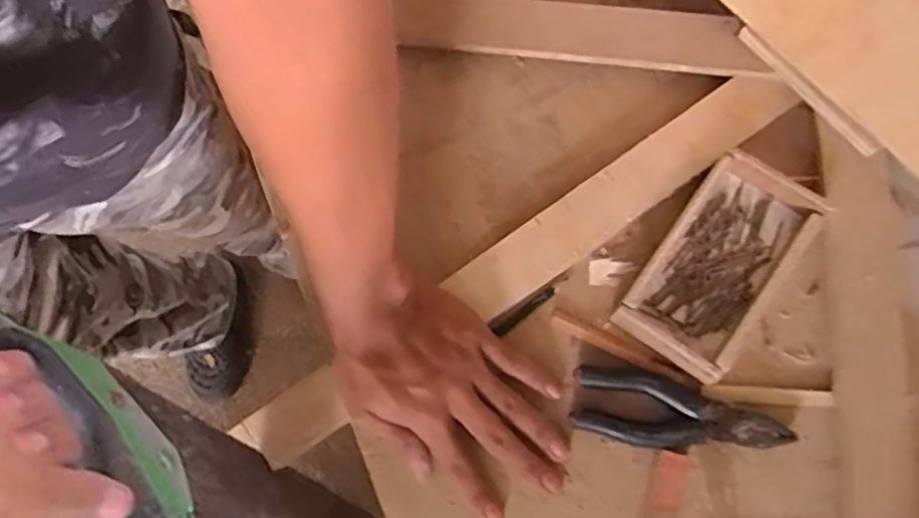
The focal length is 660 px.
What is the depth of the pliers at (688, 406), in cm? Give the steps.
Edge pixels: (574, 369), (795, 440)
Actual span across the view ≈ 15.7 cm
Span in the image = √((795 - 574)² + (440 - 369)²) = 232 px
Depth = focal length · actual span / span in the image = 660 · 15.7 / 232 = 44.7 cm
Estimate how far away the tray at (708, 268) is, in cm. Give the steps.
Edge pixels: (783, 175), (662, 356)
Actual span across the view ≈ 15.0 cm
Span in the image = √((783 - 662)² + (356 - 175)²) = 218 px
Depth = focal length · actual span / span in the image = 660 · 15.0 / 218 = 45.4 cm
